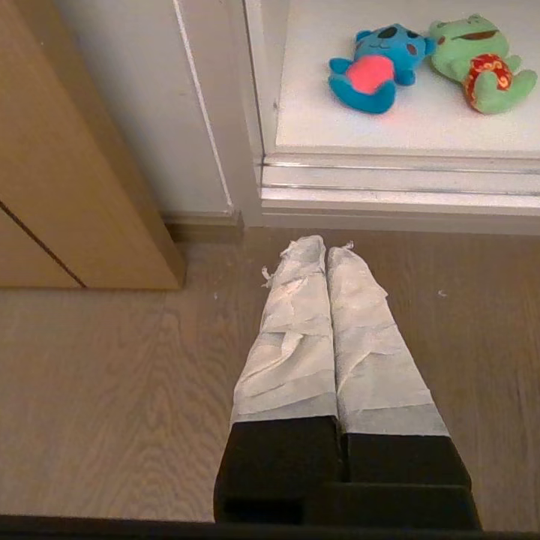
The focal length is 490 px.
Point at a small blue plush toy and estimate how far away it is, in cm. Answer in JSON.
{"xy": [391, 49], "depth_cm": 79.1}
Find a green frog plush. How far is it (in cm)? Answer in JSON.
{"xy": [472, 61], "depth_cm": 79.2}
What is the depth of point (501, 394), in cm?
71.4
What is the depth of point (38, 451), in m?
0.725
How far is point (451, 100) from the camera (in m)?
0.845
